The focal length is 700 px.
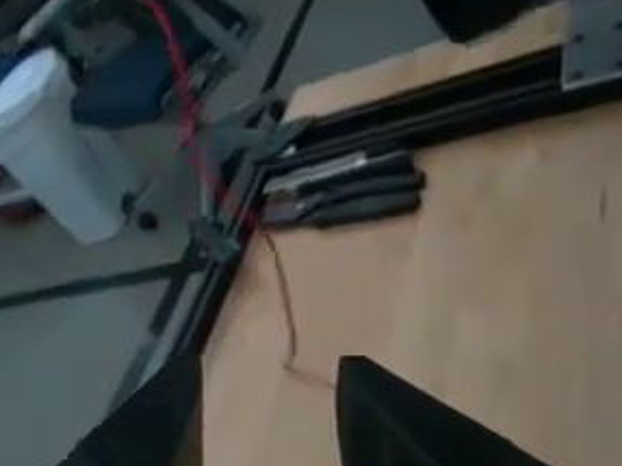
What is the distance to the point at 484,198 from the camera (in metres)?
0.564

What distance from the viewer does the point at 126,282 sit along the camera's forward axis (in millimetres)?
2258

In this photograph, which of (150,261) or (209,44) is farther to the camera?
(150,261)

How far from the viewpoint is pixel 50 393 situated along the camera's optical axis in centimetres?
200.1

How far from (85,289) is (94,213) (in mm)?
289

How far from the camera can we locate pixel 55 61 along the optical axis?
2.344 metres

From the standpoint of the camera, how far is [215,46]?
6.554ft

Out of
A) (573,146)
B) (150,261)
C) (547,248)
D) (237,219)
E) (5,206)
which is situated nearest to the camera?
(547,248)

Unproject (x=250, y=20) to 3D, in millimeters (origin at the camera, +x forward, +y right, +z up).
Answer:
(2113, -187, 631)

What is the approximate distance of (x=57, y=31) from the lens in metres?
2.283

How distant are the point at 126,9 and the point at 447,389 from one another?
1983mm

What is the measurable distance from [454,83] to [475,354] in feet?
0.969

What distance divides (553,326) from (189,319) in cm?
28.9

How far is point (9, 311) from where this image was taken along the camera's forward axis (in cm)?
250.6

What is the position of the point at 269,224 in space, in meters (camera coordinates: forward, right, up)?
(0.671, -0.041, 0.008)

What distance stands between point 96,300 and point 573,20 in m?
1.923

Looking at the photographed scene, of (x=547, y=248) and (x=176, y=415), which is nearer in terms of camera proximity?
(x=176, y=415)

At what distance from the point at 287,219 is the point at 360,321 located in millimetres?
162

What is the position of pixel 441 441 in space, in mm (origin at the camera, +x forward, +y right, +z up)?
(78, 14, -23)

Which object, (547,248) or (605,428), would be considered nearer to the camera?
(605,428)

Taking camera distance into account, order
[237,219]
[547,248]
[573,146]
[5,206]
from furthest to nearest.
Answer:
[5,206]
[237,219]
[573,146]
[547,248]

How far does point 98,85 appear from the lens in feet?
7.065

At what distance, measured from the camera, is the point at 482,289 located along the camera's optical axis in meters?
0.497
